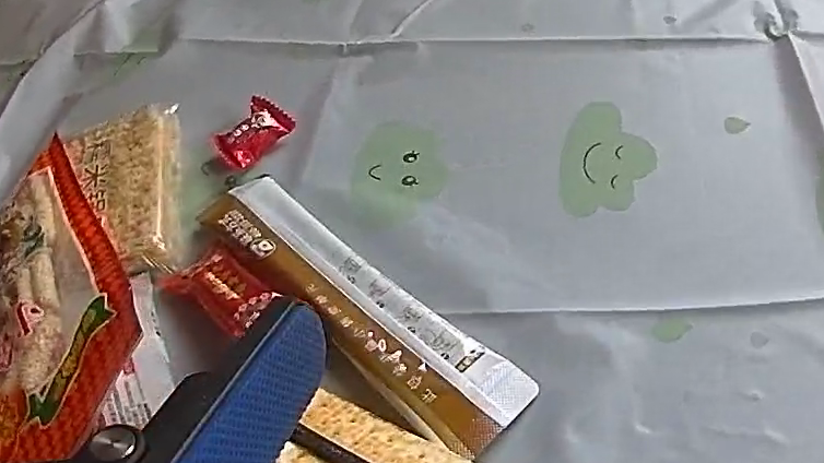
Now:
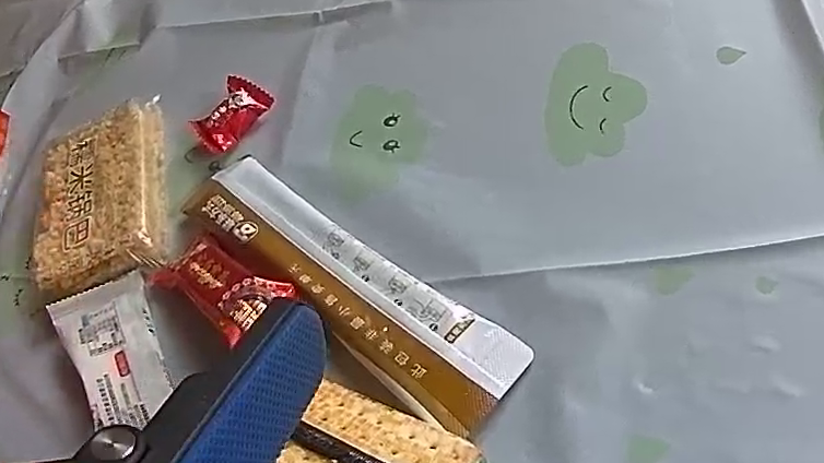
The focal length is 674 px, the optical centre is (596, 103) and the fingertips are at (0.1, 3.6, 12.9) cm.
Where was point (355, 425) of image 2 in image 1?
[368, 441]
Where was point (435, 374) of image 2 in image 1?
[444, 399]
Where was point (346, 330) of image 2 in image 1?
[360, 351]
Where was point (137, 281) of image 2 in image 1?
[146, 284]
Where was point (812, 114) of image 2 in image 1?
[809, 185]
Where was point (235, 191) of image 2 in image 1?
[253, 208]
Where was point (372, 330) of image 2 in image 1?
[386, 354]
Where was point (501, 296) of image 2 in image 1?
[510, 332]
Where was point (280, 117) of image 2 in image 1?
[300, 141]
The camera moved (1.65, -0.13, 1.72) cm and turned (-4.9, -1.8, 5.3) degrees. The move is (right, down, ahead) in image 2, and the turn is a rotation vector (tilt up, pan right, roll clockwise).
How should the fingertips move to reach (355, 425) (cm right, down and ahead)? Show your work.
Match in image 1: (368, 441)
Lens distortion: significant, but it mostly cancels in the depth
Corrected for the turn = (368, 441) rotated by (4.9, 1.8, -5.3) degrees = (428, 386)
Disparity in x = 428 - 355 = 73 px
Pixels from centre = 428 - 596 = -168 px
Depth = (focal length · move right - pixels from centre · move ahead) / disparity = (674 · 1.65 - (-168) · 1.72) / 73 = (1112.1 - (-288.96)) / 73 = 1401.06 / 73 = 19.2 cm
Right of the camera ≈ -7.9 cm
Down from the camera ≈ 10.5 cm
From the fingertips = (right, down, depth) - fingertips = (-7.9, 10.5, 19.2) - (0.1, 3.6, 12.9) = (-8.0, 6.9, 6.3) cm
Between the fingers? no
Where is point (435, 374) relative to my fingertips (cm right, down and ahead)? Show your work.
Match in image 1: (444, 399)
Lens distortion: significant, but it mostly cancels in the depth
Corrected for the turn = (444, 399) rotated by (4.9, 1.8, -5.3) degrees = (495, 342)
Disparity in x = 495 - 435 = 60 px
Pixels from centre = 495 - 596 = -101 px
Depth = (focal length · move right - pixels from centre · move ahead) / disparity = (674 · 1.65 - (-101) · 1.72) / 60 = (1112.1 - (-173.72)) / 60 = 1285.82 / 60 = 21.4 cm
Right of the camera ≈ -5.5 cm
Down from the camera ≈ 9.3 cm
From the fingertips = (right, down, depth) - fingertips = (-5.5, 9.3, 21.4) - (0.1, 3.6, 12.9) = (-5.6, 5.7, 8.5) cm
Between the fingers? no
